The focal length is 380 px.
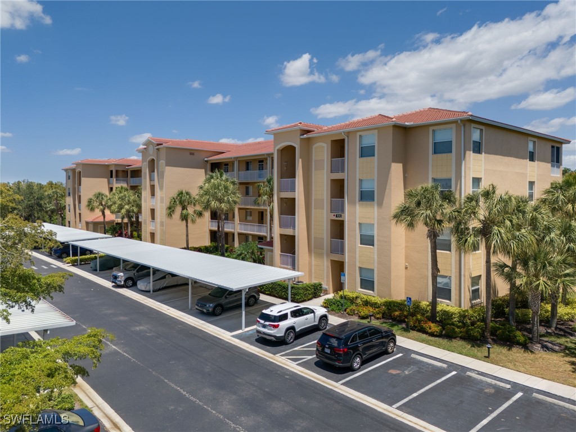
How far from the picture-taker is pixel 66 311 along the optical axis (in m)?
23.5

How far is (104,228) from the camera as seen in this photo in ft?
178

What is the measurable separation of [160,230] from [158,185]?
5.09m

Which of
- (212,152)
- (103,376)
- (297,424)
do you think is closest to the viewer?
(297,424)

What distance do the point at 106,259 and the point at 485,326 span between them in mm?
33324

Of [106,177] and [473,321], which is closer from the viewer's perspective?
[473,321]

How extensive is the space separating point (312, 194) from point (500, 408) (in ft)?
61.2

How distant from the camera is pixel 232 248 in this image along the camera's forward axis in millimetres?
40656

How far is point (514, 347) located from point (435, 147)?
38.1 ft

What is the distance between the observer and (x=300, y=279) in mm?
28797

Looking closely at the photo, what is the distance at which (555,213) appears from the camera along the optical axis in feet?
74.4

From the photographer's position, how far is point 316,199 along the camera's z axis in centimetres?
2830

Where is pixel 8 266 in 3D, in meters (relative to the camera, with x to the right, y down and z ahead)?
(-8.02, 1.45, 10.94)

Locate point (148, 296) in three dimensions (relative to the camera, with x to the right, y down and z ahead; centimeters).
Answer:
(-987, 572, 2700)

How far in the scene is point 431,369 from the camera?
1552cm

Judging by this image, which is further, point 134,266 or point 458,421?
point 134,266

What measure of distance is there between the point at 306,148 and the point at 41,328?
20.7 metres

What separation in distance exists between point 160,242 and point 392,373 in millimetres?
33735

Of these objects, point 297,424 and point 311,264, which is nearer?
point 297,424

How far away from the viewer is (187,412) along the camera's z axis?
12.1m

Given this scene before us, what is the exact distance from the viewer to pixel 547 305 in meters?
22.5

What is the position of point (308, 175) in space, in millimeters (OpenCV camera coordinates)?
(1556, -3090, 28859)

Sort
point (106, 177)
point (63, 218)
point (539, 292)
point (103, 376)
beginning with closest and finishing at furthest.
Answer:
point (103, 376), point (539, 292), point (106, 177), point (63, 218)
